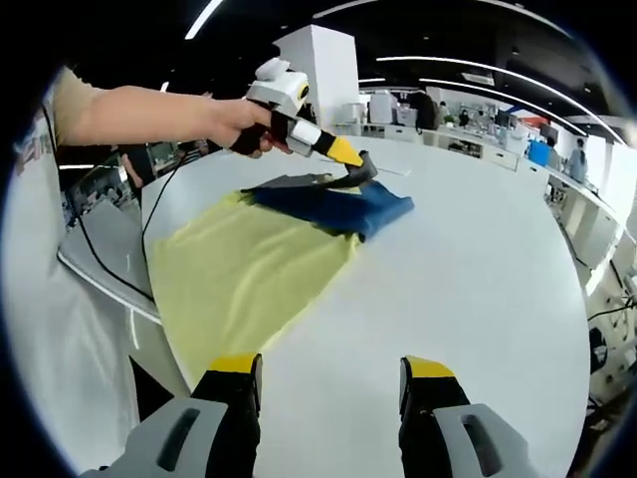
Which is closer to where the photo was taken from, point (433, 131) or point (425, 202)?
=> point (425, 202)
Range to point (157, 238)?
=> 36.1 cm
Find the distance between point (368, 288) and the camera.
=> 20.4 cm
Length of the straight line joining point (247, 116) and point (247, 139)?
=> 4.1 cm
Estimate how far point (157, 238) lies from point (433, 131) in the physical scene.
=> 258.5 cm
